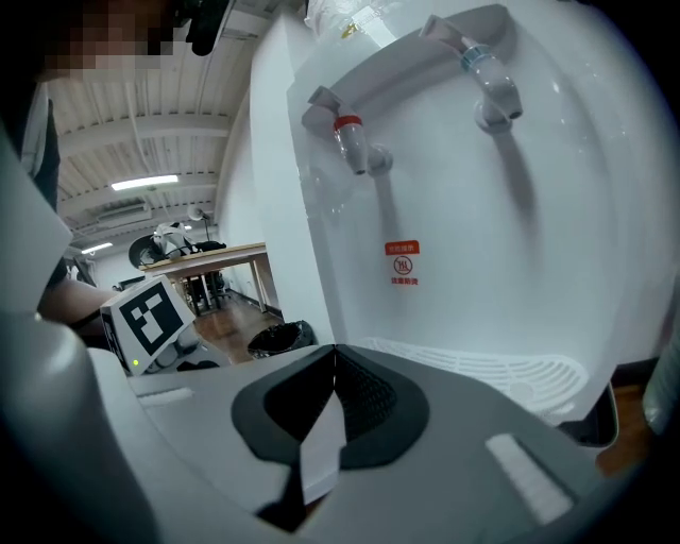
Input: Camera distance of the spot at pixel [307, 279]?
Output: 53.3 cm
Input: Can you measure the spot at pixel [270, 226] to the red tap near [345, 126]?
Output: 67.0 cm
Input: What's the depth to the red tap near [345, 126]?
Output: 10.2 cm
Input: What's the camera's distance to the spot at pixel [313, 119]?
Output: 14.6 cm
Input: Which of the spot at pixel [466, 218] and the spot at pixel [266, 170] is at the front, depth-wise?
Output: the spot at pixel [466, 218]
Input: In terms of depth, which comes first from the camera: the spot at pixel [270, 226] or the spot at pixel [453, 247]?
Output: the spot at pixel [453, 247]
